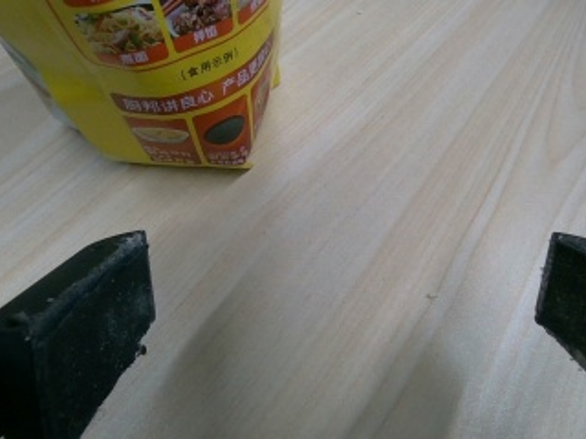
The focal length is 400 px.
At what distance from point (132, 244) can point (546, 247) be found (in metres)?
0.131

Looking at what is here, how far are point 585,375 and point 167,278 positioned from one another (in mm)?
127

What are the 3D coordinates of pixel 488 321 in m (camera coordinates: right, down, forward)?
(0.060, 0.031, 0.119)

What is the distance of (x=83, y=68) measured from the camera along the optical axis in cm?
9.3

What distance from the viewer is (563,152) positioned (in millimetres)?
156

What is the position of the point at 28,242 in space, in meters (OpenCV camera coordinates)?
(-0.083, 0.007, 0.127)

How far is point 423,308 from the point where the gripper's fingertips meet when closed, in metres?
0.034

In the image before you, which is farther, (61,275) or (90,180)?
(90,180)

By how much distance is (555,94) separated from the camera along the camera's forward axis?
17.3cm

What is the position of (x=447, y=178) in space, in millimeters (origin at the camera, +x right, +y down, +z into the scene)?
(58, -15, 146)

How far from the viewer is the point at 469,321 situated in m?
0.119

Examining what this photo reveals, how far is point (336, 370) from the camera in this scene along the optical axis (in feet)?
0.364

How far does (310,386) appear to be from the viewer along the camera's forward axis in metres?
0.108

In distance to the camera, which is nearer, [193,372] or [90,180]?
[193,372]

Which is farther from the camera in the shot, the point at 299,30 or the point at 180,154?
the point at 299,30

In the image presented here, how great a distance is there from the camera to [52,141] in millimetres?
148

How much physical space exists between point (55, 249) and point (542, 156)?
179 mm

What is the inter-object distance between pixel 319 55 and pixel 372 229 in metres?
0.091

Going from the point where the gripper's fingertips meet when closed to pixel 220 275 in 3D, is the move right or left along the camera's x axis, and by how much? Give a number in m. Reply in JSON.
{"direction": "left", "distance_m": 0.037}

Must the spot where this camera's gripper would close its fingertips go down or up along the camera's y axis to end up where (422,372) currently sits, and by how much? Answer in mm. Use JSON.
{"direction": "down", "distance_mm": 36}

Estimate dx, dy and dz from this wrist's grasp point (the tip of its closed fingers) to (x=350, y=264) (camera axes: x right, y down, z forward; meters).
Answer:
(0.004, 0.007, 0.015)

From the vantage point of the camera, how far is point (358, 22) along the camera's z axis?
193 millimetres

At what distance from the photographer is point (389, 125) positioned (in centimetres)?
15.9

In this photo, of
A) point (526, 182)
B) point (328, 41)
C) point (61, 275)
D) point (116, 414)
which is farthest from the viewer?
point (328, 41)

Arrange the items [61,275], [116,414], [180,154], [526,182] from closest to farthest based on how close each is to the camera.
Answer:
[61,275] → [116,414] → [180,154] → [526,182]

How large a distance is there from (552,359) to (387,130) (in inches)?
3.81
